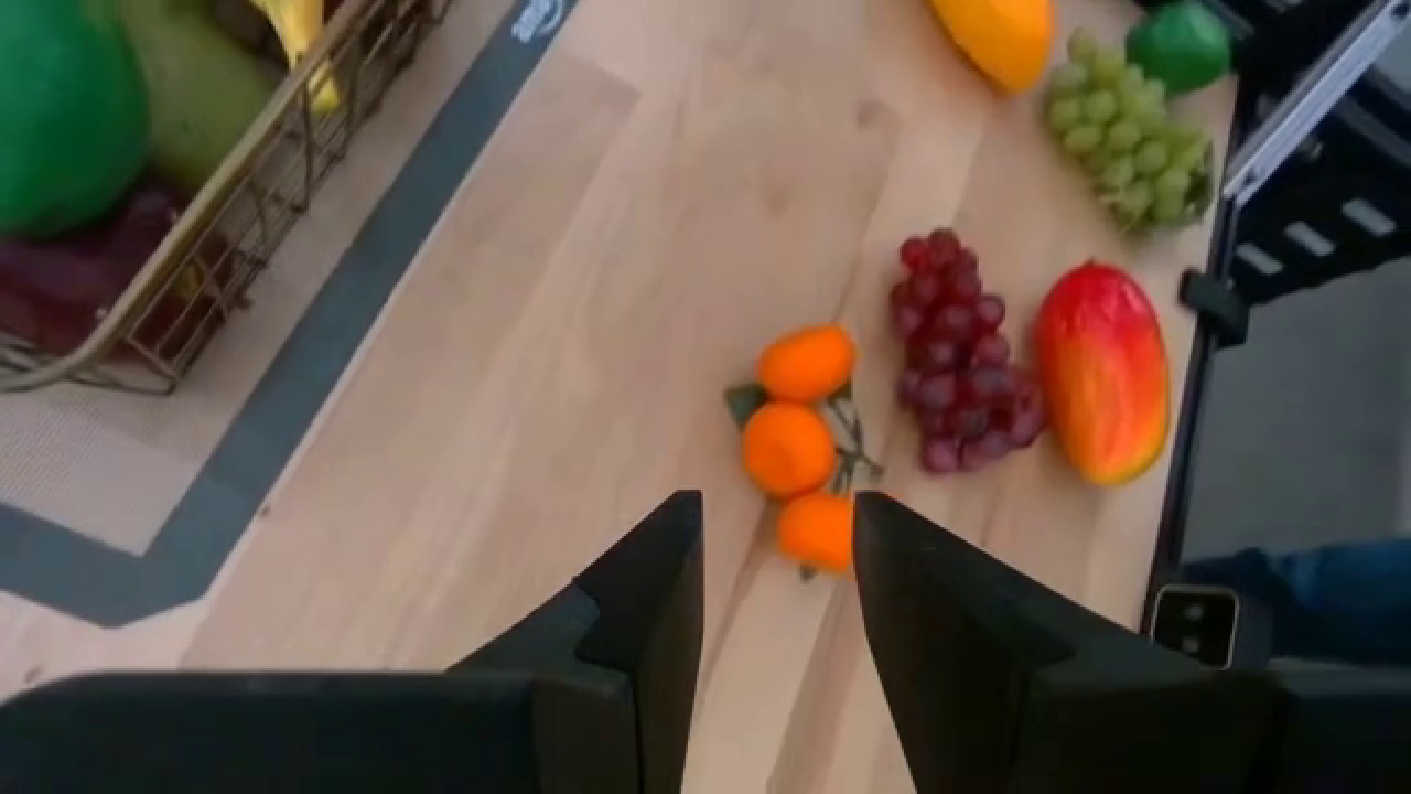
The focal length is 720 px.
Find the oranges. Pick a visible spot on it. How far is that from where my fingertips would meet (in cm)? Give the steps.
Where the fingertips would meet: pixel (777, 528), depth ≈ 11.0 cm
Oranges: pixel (794, 451), depth ≈ 30.9 cm
Forward = object depth - fingertip depth = 30.9 - 11.0 = 19.9 cm
Right of the fingertips ≈ 2.6 cm
Down from the fingertips ≈ 0.1 cm
Distance = sqrt(forward^2 + right^2 + down^2) = sqrt(19.9^2 + 2.6^2 + 0.1^2) = 20.1 cm
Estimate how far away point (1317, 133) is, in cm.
54.4
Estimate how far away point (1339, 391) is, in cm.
166.2
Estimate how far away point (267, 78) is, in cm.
28.3
